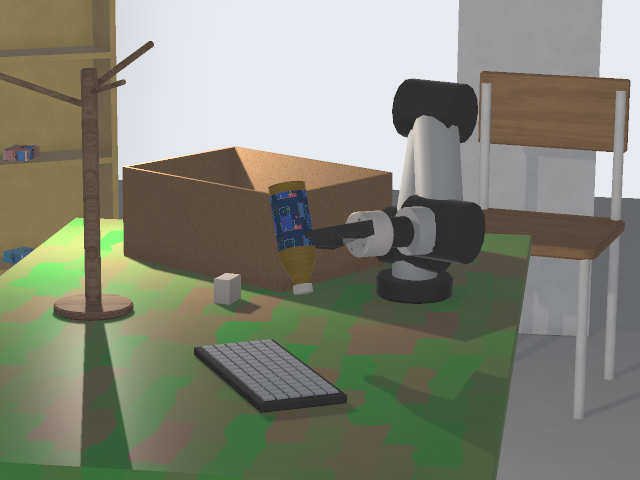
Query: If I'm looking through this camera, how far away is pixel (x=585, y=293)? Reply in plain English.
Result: Around 4.85 m.
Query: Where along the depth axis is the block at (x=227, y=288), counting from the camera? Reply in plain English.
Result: 3.15 m or so.
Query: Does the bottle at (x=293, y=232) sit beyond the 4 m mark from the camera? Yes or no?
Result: no
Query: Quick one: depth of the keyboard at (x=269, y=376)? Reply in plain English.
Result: Somewhere near 2.70 m.
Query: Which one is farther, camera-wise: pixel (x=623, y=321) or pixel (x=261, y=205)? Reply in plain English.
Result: Pixel (x=623, y=321) is farther.
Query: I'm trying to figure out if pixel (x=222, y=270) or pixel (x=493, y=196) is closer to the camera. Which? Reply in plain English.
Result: Going with pixel (x=222, y=270).
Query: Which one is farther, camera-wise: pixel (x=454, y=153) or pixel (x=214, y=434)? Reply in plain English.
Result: Pixel (x=454, y=153) is the more distant one.
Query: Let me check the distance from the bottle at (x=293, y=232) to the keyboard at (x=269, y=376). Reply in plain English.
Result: Around 0.28 m, point to point.
